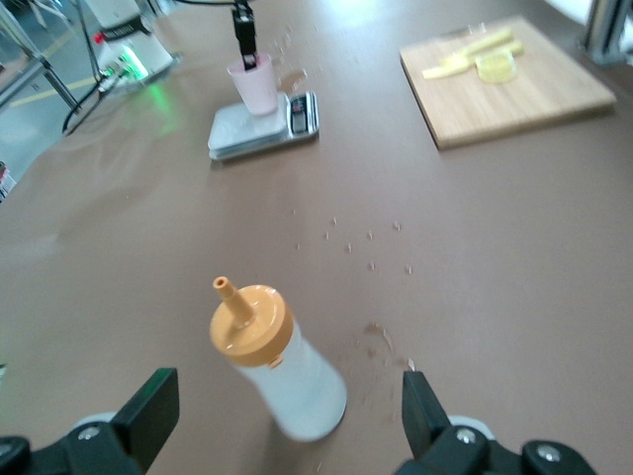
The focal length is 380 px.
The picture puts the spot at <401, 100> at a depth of 0.681 m.
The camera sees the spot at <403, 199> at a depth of 0.513 m.
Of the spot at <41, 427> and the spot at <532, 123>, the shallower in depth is the spot at <41, 427>.
